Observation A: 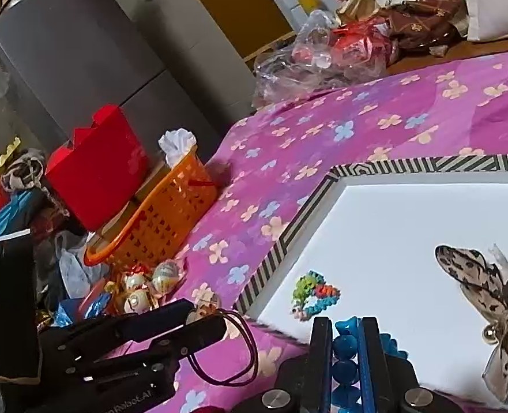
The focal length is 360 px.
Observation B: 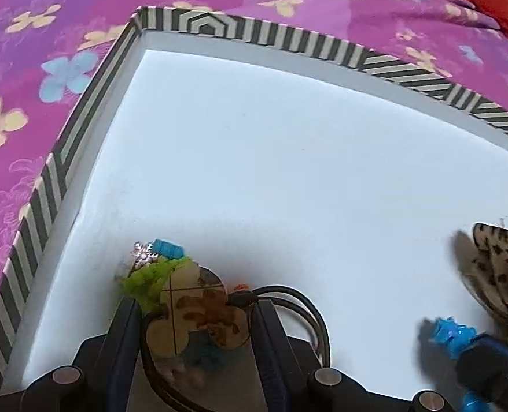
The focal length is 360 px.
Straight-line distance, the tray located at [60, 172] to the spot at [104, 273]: 47 millimeters.
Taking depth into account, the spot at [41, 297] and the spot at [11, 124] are 115 millimeters apart.
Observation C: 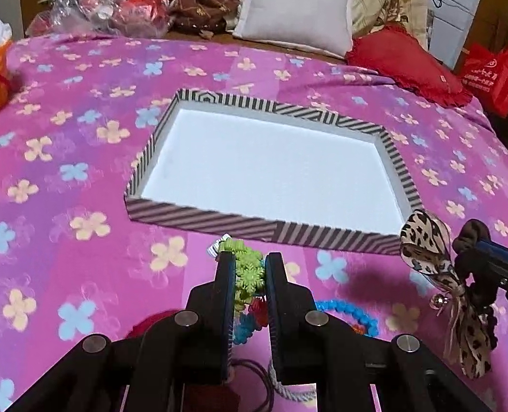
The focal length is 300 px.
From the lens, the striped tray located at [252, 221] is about 272 millimeters away.
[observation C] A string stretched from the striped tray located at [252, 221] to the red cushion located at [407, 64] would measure 792 millimeters.
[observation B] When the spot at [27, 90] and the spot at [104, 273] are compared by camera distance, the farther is the spot at [27, 90].
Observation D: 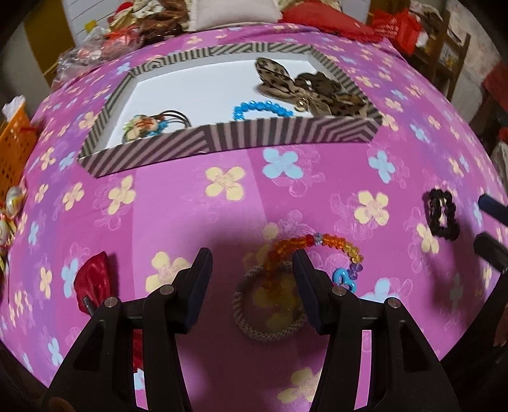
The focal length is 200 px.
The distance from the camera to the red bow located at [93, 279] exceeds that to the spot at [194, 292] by 29 millimeters.
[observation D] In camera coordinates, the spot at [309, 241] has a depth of 138 millimeters.
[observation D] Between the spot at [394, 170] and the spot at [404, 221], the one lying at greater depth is the spot at [394, 170].
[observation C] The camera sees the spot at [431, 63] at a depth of 737 millimeters.
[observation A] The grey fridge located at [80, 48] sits 1259 millimeters from the camera.
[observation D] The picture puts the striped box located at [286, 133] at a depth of 167 millimeters.
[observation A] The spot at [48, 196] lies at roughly 1167 millimeters from the camera.
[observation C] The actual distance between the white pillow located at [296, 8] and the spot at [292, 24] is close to 68 millimeters.
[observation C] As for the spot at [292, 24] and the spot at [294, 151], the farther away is the spot at [292, 24].
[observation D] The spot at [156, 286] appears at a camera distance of 128 millimeters.
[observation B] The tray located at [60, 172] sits 131 millimeters from the camera.
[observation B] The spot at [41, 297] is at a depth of 123 millimeters.
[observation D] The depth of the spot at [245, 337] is 113 millimeters.
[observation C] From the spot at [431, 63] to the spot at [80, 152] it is 956 millimeters.
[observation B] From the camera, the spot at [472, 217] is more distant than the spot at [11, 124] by 32 millimeters.
